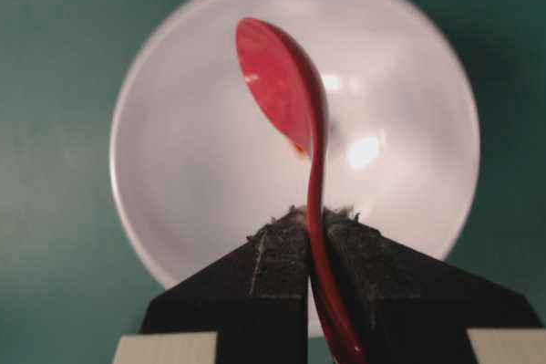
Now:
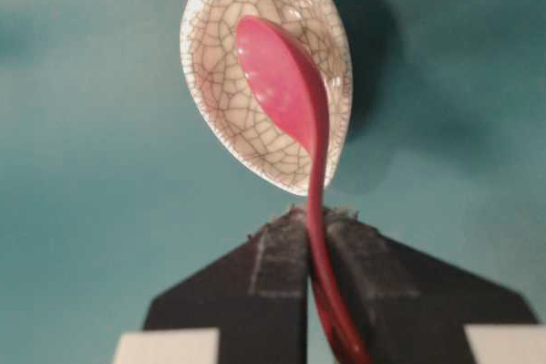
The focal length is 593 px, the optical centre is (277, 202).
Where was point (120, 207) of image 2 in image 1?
out of view
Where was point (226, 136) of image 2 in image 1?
out of view
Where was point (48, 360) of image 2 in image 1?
out of view
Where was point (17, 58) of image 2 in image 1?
out of view
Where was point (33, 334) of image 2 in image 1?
out of view
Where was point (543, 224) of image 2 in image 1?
out of view
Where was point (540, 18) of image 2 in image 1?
out of view
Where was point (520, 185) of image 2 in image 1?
out of view
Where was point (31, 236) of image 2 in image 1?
out of view
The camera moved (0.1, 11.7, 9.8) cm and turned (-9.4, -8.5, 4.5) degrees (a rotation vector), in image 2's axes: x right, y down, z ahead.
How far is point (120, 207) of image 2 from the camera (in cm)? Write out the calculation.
Match in image 1: out of view, so can't triangulate
Estimated depth ≈ 27.7 cm
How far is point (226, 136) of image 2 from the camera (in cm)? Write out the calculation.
Match in image 1: out of view, so can't triangulate
Estimated depth ≈ 22.7 cm
